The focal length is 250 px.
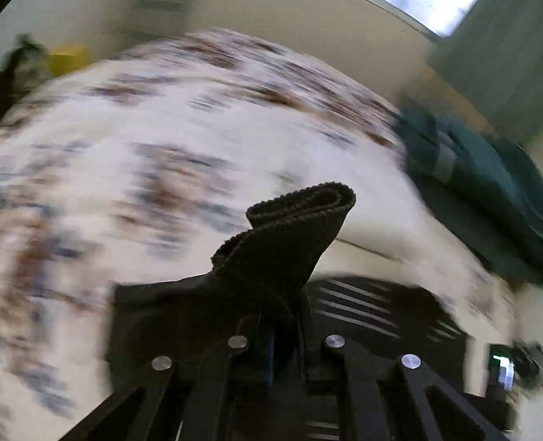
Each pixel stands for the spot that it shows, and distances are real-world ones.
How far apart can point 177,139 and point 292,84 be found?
0.47 m

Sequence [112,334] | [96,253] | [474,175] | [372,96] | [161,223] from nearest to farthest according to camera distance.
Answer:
[112,334] → [96,253] → [161,223] → [474,175] → [372,96]

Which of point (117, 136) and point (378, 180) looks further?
point (378, 180)

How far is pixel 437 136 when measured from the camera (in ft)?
1.99

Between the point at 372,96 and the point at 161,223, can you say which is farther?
the point at 372,96

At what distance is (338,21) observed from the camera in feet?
3.18

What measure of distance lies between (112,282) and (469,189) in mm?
786

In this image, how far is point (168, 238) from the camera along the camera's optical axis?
0.999 ft

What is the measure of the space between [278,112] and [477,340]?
77.8 centimetres

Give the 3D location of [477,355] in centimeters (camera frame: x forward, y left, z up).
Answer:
(37.9, -50.7, -33.3)

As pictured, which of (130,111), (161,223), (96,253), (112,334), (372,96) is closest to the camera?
(112,334)

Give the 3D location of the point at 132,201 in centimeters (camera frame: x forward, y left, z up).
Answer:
(30.3, 19.2, 2.7)

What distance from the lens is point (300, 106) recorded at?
0.62 m

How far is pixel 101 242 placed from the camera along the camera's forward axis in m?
0.25

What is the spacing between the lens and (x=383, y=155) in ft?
2.08

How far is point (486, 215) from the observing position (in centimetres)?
51.2

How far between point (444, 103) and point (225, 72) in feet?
3.86

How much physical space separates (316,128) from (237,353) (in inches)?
23.53

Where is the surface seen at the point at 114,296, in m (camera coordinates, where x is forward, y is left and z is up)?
(0.228, 0.178, -0.084)

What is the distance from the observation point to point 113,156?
0.32 meters

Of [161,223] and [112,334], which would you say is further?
[161,223]

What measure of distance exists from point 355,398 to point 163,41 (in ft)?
3.32

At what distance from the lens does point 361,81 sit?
3.845 ft
